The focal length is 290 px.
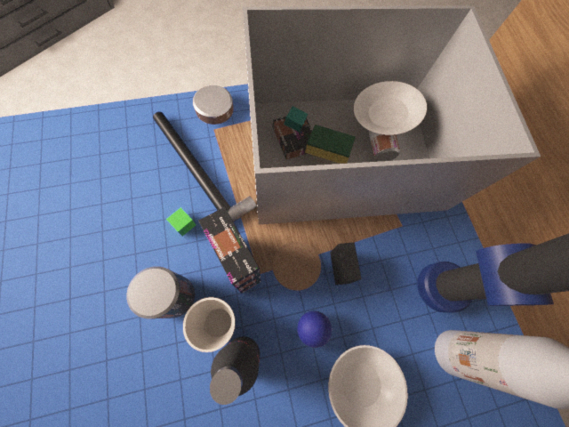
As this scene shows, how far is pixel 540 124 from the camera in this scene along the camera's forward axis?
673 mm

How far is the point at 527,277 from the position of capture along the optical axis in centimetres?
32.1

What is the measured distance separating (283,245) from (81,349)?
0.383m

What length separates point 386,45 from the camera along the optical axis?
55.4 centimetres

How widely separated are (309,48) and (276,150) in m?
0.205

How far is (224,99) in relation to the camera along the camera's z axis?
2.058 ft

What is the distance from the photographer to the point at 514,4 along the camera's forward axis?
6.246 ft

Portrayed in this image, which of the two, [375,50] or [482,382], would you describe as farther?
[375,50]

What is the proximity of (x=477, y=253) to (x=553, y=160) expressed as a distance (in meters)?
0.457

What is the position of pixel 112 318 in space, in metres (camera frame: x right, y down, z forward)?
(-0.299, 0.182, 0.501)

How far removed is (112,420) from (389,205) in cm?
58.6

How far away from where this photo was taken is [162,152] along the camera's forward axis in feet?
2.013

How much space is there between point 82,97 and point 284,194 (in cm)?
153.5

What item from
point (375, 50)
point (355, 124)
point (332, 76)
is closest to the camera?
point (375, 50)

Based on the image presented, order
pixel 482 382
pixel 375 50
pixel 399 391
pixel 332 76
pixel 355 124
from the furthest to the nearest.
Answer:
pixel 355 124
pixel 332 76
pixel 375 50
pixel 399 391
pixel 482 382

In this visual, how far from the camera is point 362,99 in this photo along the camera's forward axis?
24.26 inches

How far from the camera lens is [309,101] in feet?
2.227

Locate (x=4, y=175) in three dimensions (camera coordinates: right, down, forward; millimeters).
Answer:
(-559, -75, 574)

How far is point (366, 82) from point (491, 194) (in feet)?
1.716

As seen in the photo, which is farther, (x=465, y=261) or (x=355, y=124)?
(x=355, y=124)

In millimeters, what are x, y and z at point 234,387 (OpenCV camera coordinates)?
(-48, 167, 277)

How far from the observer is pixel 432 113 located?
626 mm
